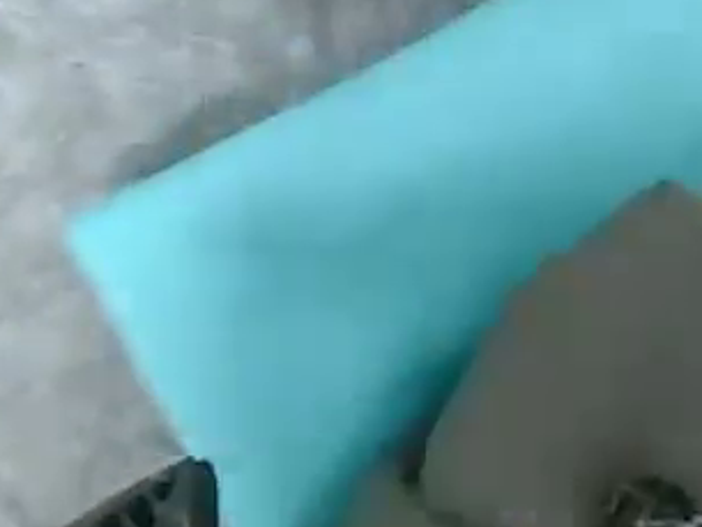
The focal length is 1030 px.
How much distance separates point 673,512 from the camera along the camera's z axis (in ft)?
0.390

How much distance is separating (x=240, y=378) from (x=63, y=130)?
49 mm

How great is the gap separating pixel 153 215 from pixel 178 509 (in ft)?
0.176

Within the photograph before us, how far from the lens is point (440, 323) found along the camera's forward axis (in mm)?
166

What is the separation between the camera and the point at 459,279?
0.542 ft

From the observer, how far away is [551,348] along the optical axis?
15.0 centimetres

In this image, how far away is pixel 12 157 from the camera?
0.166m

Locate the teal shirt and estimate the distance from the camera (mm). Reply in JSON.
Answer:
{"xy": [509, 166], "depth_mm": 164}

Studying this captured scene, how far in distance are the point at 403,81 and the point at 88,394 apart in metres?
0.073

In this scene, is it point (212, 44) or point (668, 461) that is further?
point (212, 44)

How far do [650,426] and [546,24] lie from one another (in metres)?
0.063

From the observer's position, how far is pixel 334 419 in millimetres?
165

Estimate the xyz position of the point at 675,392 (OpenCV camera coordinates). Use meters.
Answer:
(0.043, 0.017, 0.141)

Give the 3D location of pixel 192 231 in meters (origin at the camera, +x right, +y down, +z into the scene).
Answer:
(-0.024, -0.005, 0.159)

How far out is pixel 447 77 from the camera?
16.1 cm

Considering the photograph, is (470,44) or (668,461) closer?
(668,461)

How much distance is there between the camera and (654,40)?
164 millimetres
